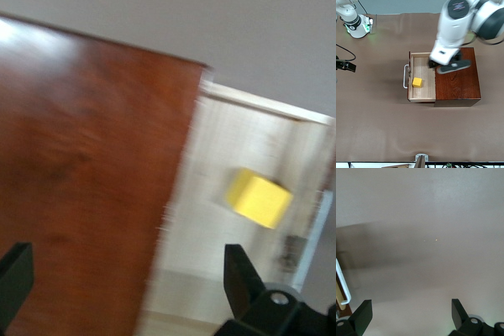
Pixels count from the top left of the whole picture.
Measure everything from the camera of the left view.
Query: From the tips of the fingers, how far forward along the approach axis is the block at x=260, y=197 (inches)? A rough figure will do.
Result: For the fingertips to be even with the block at x=260, y=197, the arm must advance 9 in.
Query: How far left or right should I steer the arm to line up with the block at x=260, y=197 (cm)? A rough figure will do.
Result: The lateral shift required before the jaws line up with the block at x=260, y=197 is 15 cm to the right.
